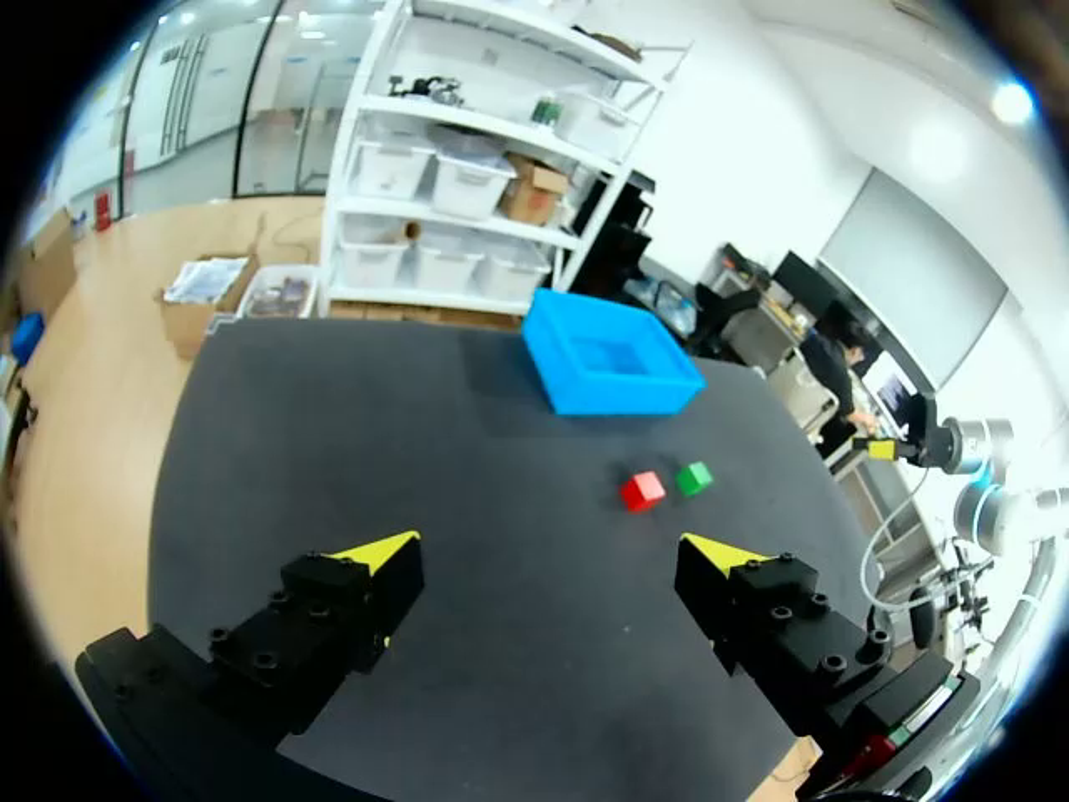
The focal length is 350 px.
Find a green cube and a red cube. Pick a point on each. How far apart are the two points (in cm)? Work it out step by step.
Green cube: at (695, 477), depth ≈ 39.9 cm
Red cube: at (643, 492), depth ≈ 34.7 cm
Difference across the image ≈ 8.1 cm
Depth difference = 39.9 - 34.7 = 5.2 cm
Total distance = sqrt(difference across the image^2 + depth difference^2) = sqrt(8.1^2 + 5.2^2) = 9.6 cm
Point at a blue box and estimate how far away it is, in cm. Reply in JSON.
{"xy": [607, 358], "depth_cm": 54.1}
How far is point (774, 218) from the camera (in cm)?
210.8
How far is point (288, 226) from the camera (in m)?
1.654
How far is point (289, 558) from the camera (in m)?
0.184
